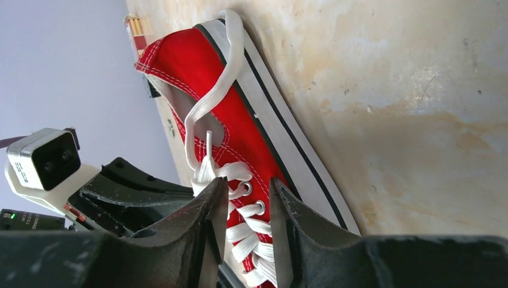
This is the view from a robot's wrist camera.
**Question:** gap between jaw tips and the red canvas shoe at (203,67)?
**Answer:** ~0.077 metres

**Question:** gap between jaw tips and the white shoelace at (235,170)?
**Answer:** ~0.012 metres

